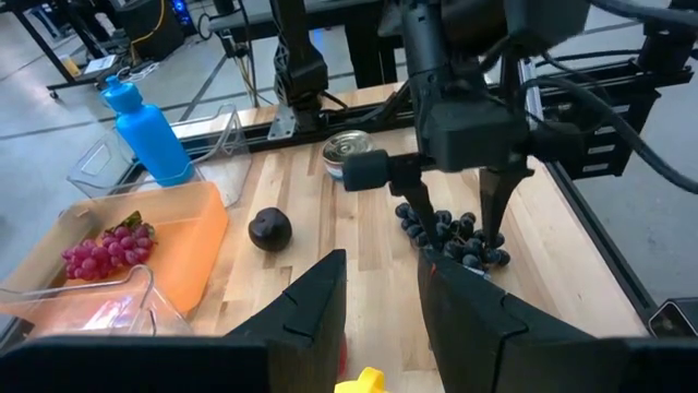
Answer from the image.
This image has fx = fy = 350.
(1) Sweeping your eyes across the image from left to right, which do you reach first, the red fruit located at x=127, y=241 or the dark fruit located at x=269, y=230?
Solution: The red fruit
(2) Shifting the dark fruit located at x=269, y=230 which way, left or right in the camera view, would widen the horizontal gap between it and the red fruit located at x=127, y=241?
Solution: Right
